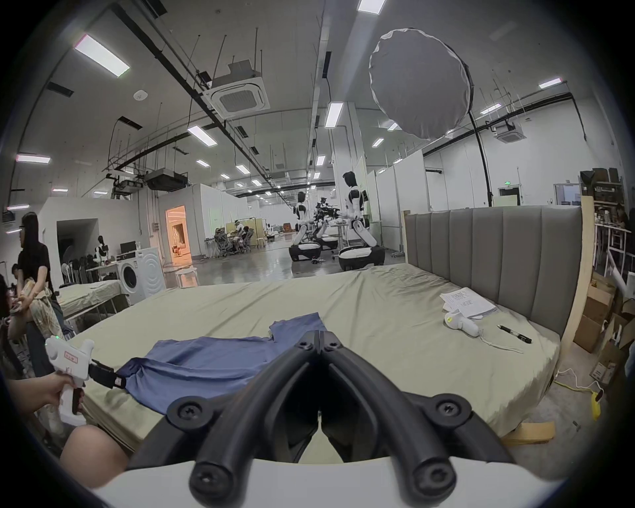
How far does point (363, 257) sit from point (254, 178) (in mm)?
7977

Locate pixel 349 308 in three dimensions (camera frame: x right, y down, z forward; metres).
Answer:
(0.128, 0.212, 0.713)

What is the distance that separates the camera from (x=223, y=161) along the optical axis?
7690mm

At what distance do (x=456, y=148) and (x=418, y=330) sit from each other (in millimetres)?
9948

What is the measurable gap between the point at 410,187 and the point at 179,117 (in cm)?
729.1

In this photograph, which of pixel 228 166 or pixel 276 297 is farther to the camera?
pixel 228 166

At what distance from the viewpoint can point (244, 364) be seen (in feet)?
1.363

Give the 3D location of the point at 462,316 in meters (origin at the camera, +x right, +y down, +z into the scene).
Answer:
(0.437, 0.186, 0.437)

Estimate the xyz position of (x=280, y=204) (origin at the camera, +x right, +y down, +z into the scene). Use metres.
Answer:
(-1.691, -2.338, 8.517)

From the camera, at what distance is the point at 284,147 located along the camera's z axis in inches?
323.02

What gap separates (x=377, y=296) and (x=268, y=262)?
4168mm

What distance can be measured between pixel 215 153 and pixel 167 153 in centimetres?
236.8

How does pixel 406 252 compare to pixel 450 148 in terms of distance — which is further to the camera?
pixel 450 148

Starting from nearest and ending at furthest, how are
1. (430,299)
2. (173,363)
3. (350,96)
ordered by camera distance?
1. (173,363)
2. (430,299)
3. (350,96)

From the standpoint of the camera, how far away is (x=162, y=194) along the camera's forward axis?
20.250 ft

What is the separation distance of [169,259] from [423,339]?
9.090m

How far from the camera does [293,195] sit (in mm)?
8526

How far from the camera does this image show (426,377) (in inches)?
11.90

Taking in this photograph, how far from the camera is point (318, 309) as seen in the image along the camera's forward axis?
2.417ft

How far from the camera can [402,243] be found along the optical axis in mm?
3475

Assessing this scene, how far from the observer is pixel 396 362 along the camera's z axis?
37.3 cm

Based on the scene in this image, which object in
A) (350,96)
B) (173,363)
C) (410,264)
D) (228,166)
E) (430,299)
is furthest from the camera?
(228,166)
